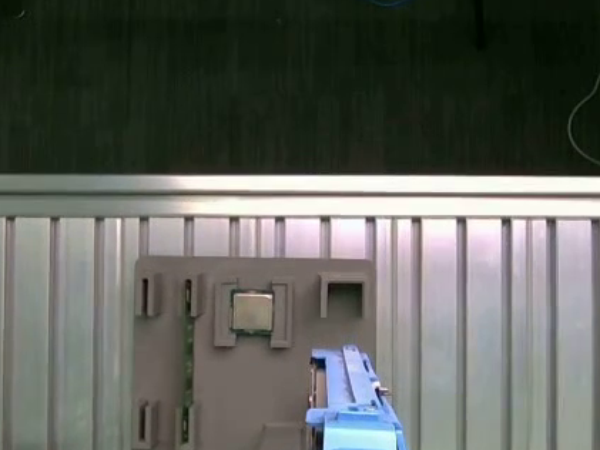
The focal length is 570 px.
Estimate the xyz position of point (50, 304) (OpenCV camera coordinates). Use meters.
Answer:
(-0.218, 0.069, 0.496)

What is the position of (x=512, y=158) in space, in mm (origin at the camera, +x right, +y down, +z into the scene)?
(500, -155, 1315)

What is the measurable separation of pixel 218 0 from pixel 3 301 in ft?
3.444

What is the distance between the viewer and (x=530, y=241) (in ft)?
1.604

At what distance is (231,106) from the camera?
1340 millimetres

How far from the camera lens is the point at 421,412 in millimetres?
482

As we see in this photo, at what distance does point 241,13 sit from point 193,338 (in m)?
1.059

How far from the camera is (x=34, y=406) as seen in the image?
1.613 feet

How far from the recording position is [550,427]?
0.478m

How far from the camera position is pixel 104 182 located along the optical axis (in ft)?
1.642

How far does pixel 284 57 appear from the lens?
134.3 centimetres

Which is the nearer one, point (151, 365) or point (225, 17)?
point (151, 365)

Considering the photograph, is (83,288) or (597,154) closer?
(83,288)

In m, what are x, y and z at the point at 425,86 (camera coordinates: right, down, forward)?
(0.295, -0.326, 1.328)

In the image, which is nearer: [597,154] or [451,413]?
[451,413]

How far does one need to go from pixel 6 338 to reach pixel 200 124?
908 millimetres

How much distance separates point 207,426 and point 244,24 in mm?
1088

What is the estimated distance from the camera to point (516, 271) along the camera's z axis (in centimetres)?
48.8

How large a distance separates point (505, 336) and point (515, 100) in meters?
0.982

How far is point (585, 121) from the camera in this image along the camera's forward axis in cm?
131.7

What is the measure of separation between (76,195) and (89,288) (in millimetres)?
83
